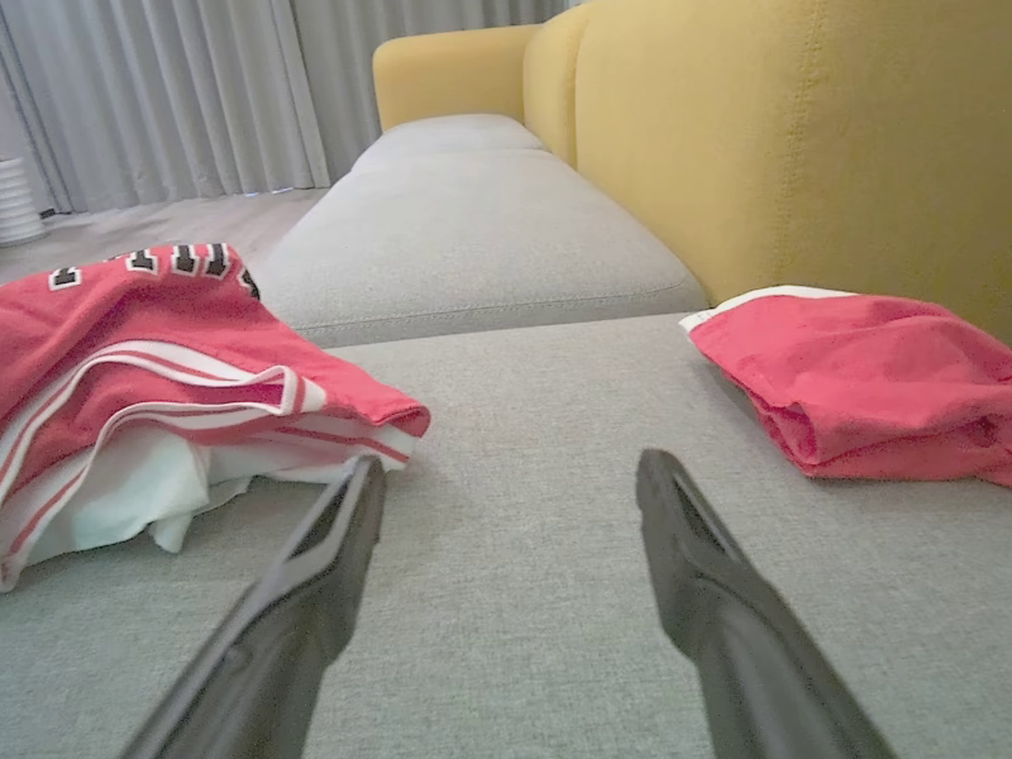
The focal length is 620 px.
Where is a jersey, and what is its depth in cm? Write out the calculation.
Location: (109, 396)
Endpoints: (67, 269), (141, 532)
Size in pixels = √((141 − 67)² + (532 − 269)²) = 273 px
Real size ≈ 12.0 cm
Depth = focal length × real size / size in pixels = 620 × 12.0 / 273 = 27.3 cm
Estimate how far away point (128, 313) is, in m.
0.276
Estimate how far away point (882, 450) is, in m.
0.269
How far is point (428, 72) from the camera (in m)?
2.576
